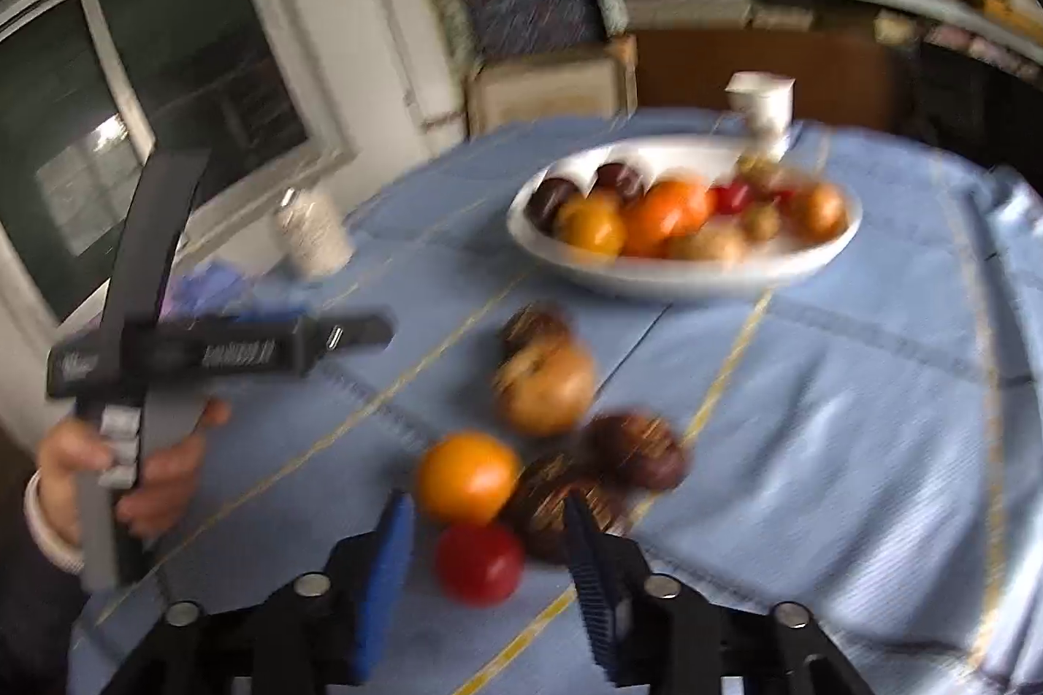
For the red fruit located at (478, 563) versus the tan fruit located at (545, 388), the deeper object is the tan fruit.
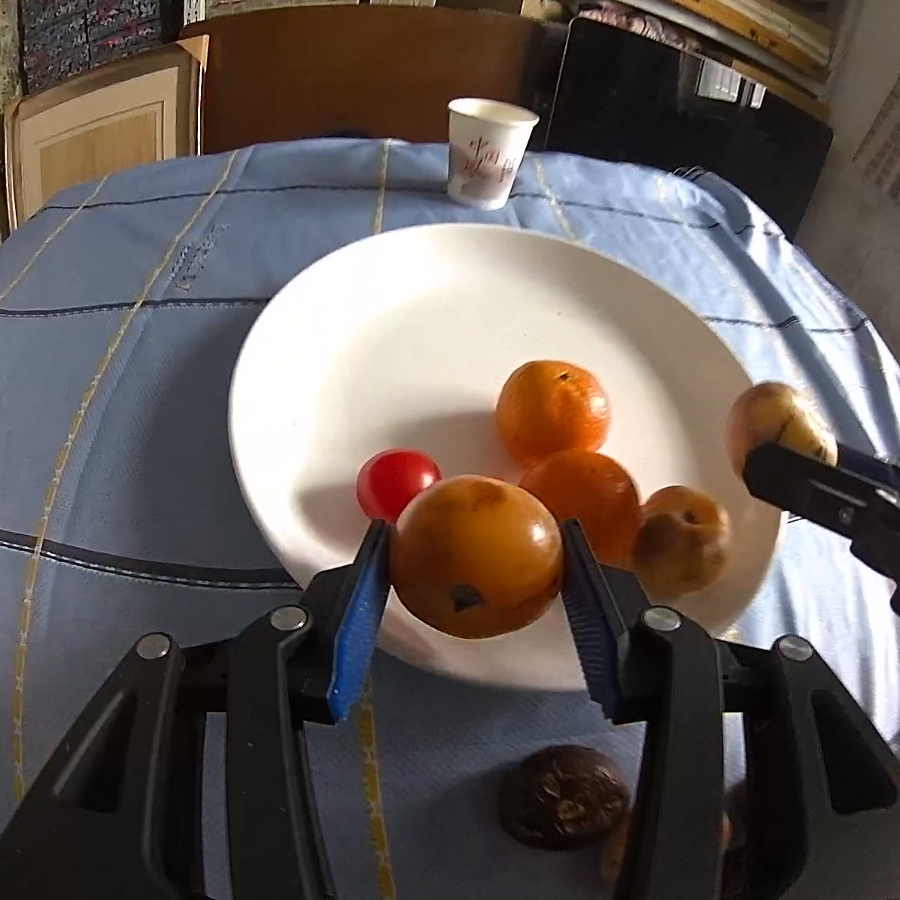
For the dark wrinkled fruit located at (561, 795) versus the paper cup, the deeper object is the paper cup.
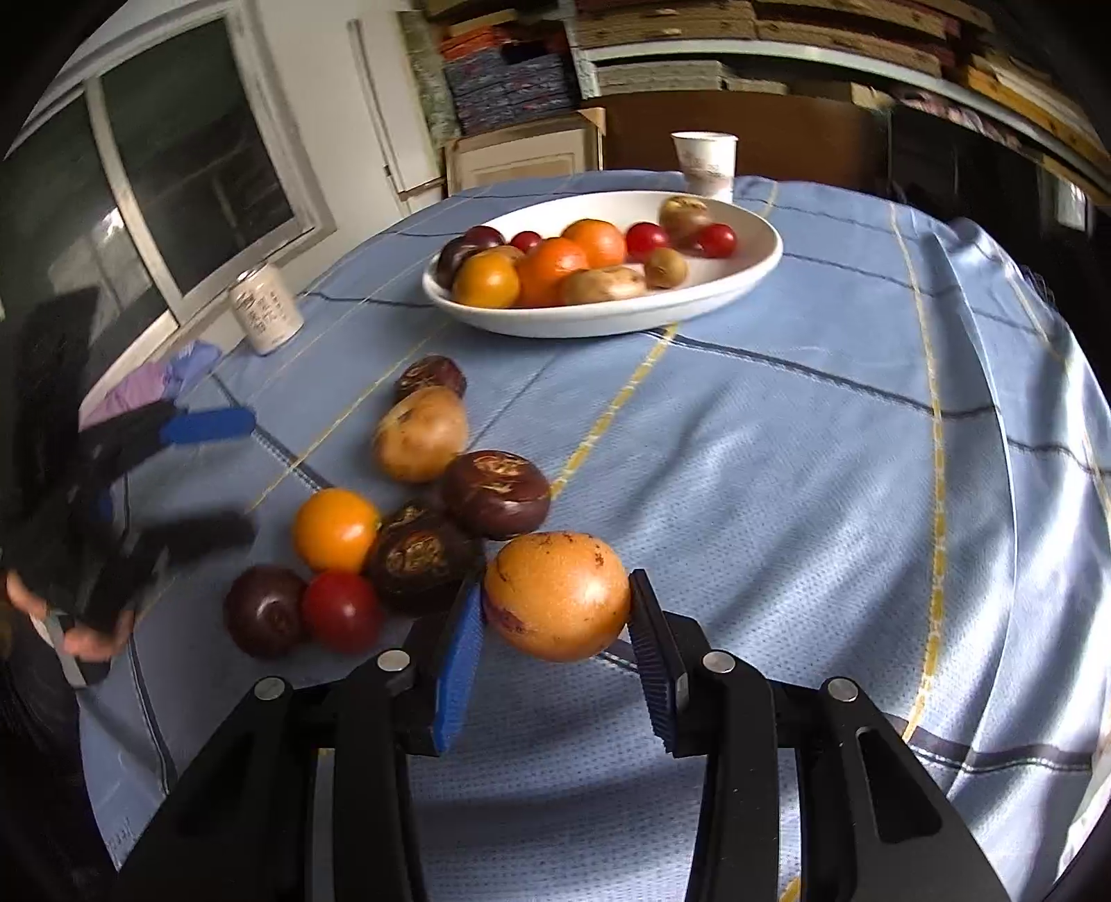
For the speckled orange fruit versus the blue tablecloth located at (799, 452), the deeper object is the blue tablecloth.
